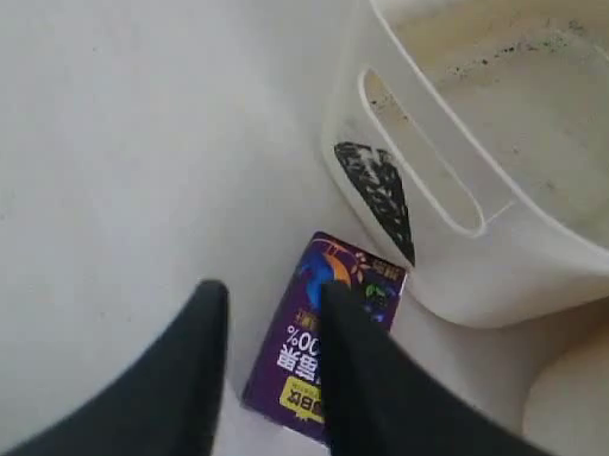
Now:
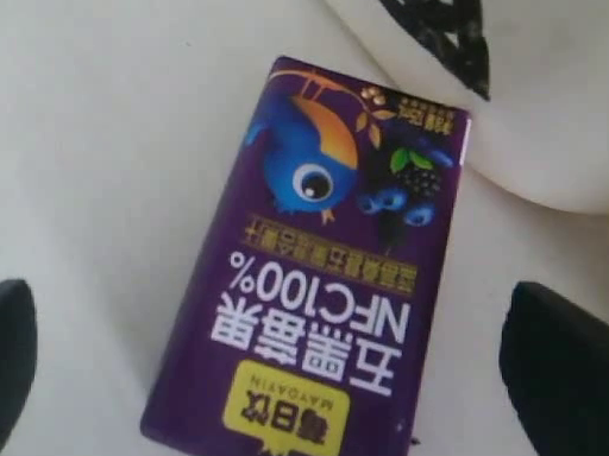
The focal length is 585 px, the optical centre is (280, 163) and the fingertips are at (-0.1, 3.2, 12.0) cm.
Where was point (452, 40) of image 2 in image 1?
[400, 238]
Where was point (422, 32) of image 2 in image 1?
[388, 230]
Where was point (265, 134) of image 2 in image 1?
[307, 270]
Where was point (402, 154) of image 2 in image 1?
[372, 287]
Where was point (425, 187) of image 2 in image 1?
[380, 304]
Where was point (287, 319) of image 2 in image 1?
[311, 360]
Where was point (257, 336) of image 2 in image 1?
[297, 366]
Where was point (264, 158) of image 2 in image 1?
[306, 282]
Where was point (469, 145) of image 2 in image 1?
[405, 286]
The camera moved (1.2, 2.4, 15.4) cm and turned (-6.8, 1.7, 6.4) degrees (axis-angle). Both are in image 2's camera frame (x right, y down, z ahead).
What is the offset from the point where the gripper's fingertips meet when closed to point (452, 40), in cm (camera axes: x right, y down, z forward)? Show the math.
Same point in image 1: (400, 238)
Lens distortion: small
Corrected for the turn = (400, 238) rotated by (6.8, -1.7, -6.4) degrees = (385, 155)
Disparity in y = 155 - 40 = 115 px
Pixels from centre = 155 - 163 = -8 px
Depth = (focal length * move down - pixels from centre * move ahead) / disparity = (585 * 2.4 - (-8) * 15.4) / 115 = (1404 - (-123.2)) / 115 = 1527.2 / 115 = 13.3 cm
Right of the camera = (x - centre x) * depth / focal length = (452 - 280) * 13.3 / 585 = 3.9 cm
Down from the camera = (y - centre y) * depth / focal length = (40 - 163) * 13.3 / 585 = -2.8 cm
From the fingertips = (right, down, depth) - fingertips = (3.9, -2.8, 13.3) - (-0.1, 3.2, 12.0) = (4.0, -6.0, 1.3) cm
Between the fingers? no
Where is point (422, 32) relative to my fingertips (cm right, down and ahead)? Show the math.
Same point in image 1: (388, 230)
Lens distortion: small
Corrected for the turn = (388, 230) rotated by (6.8, -1.7, -6.4) degrees = (372, 149)
Disparity in y = 149 - 32 = 117 px
Pixels from centre = 149 - 163 = -14 px
Depth = (focal length * move down - pixels from centre * move ahead) / disparity = (585 * 2.4 - (-14) * 15.4) / 117 = (1404 - (-215.6)) / 117 = 1619.6 / 117 = 13.8 cm
Right of the camera = (x - centre x) * depth / focal length = (422 - 280) * 13.8 / 585 = 3.3 cm
Down from the camera = (y - centre y) * depth / focal length = (32 - 163) * 13.8 / 585 = -3.1 cm
From the fingertips = (right, down, depth) - fingertips = (3.3, -3.1, 13.8) - (-0.1, 3.2, 12.0) = (3.4, -6.3, 1.8) cm
Between the fingers? no
